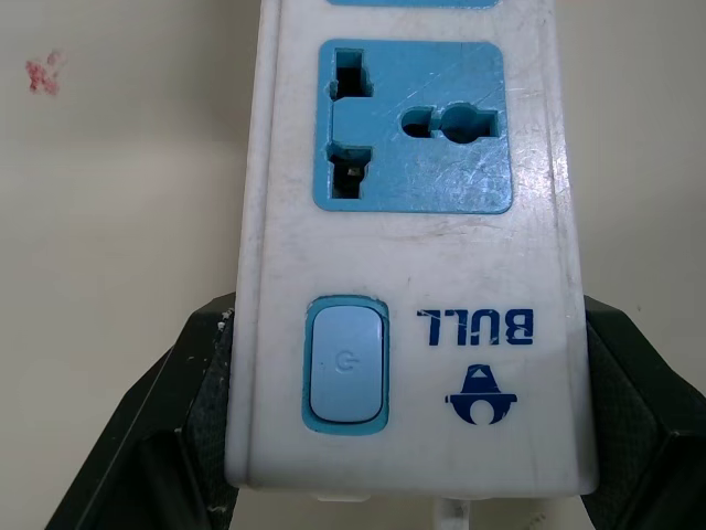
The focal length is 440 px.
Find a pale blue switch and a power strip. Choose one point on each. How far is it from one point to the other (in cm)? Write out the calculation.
Pale blue switch: pixel (346, 337), depth ≈ 7.1 cm
Power strip: pixel (410, 359), depth ≈ 7.1 cm
Difference in the image plane ≈ 1.1 cm
Depth difference = 7.1 − 7.1 = 0.0 cm
Total distance = √(difference in the image plane² + depth difference²) = √(1.1² + 0.0²) = 1.1 cm
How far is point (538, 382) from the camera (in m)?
0.070
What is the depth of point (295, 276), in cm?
7.3
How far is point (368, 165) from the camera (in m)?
0.077
